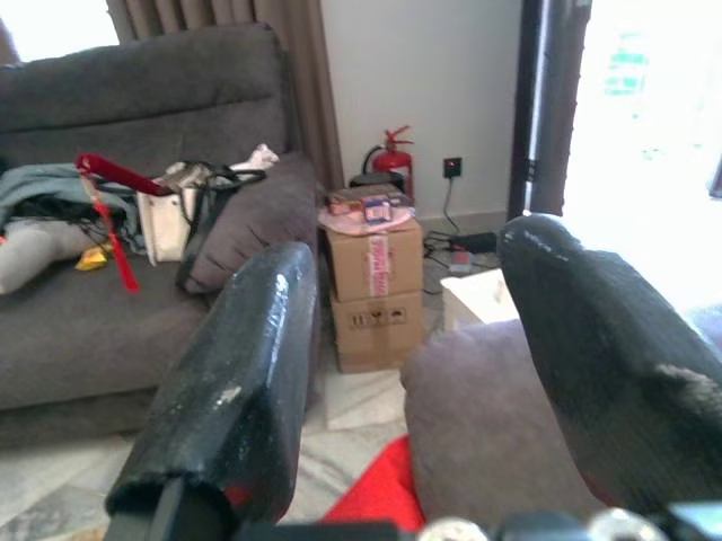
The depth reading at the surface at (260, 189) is 97.0 cm.
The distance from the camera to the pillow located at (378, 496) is 44.8 cm.
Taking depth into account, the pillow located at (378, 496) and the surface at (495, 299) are 56.0 cm apart.
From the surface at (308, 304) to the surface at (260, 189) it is 92.9 cm.
